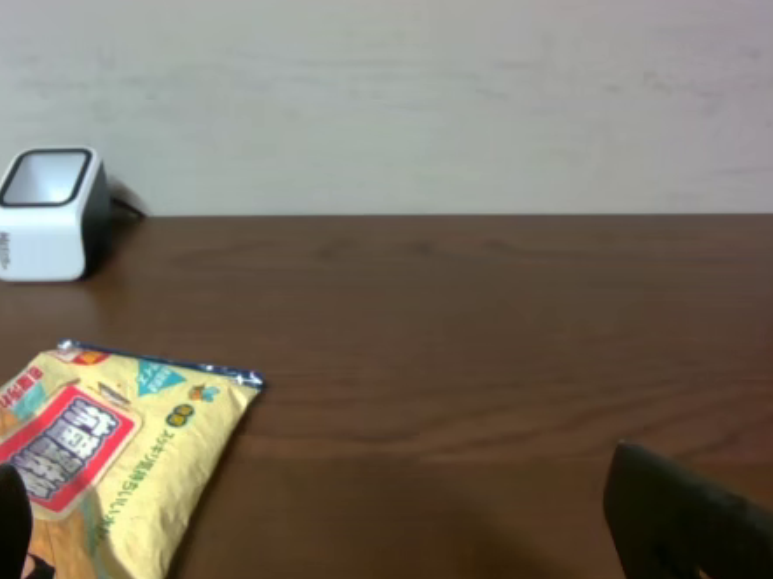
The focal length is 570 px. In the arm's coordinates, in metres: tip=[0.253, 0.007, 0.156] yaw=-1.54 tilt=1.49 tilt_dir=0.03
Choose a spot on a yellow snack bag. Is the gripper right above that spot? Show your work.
Yellow snack bag: at (107, 424)
Where the gripper would land: below the picture
Offset right in the picture ≈ -0.103 m
Offset up in the picture ≈ 0.156 m
Picture right, in the arm's axes = (cos(yaw), sin(yaw)) = (cos(-1.54), sin(-1.54)) = (0.031, -1.000)
Picture up, in the arm's axes = (-sin(yaw), cos(yaw)) = (1.000, 0.031)
Move = offset right · picture right + offset up · picture up = -0.103 · (0.031, -1.000) + 0.156 · (1.000, 0.031) = (0.153, 0.108) m
Goal = tip + move = (0.253, 0.007) + (0.153, 0.108) = (0.406, 0.115) m
Distance to move = √(0.153² + 0.108²) = 0.187 m
Lined up (within 0.02 m)? 0.187 ≥ 0.02, so no
